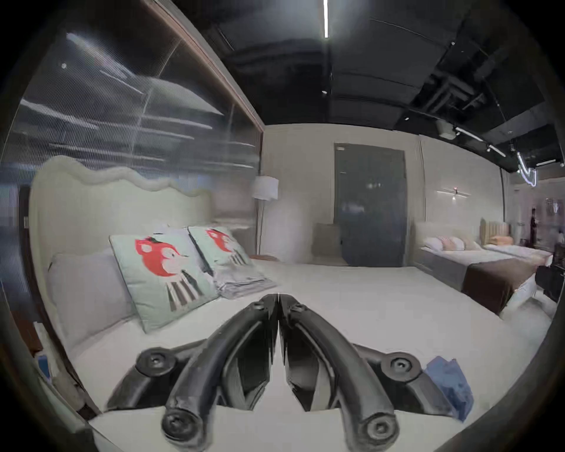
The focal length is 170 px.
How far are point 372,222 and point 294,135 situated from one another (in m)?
2.172

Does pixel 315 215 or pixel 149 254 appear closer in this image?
pixel 149 254

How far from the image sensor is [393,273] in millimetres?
1095

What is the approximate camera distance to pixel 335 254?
2.040 metres

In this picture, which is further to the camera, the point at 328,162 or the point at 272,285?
the point at 328,162

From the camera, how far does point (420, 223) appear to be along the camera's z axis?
235.5 centimetres

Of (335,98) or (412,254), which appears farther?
(412,254)

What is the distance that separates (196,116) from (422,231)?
3.661 metres

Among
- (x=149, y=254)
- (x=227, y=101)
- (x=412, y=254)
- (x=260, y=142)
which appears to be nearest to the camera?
(x=149, y=254)

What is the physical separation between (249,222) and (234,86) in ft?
6.871

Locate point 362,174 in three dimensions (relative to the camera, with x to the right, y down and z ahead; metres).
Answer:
(1.435, -0.919, 2.704)

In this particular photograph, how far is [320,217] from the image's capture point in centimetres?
288.2

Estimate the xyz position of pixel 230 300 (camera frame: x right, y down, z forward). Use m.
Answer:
(-0.242, 0.348, 0.708)

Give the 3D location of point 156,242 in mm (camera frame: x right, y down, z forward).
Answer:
(-542, 74, 582)

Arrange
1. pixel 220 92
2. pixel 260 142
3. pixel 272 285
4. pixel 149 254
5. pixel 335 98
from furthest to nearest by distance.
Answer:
pixel 260 142 > pixel 335 98 > pixel 220 92 > pixel 272 285 > pixel 149 254

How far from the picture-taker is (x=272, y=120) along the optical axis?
3008 mm

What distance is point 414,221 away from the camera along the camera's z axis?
8.153 ft

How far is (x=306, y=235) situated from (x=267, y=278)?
2.033 meters

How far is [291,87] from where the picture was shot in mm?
2576

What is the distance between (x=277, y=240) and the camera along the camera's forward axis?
302.5cm

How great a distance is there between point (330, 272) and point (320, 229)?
1.035m

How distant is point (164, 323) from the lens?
0.422 m

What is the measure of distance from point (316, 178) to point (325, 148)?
624mm
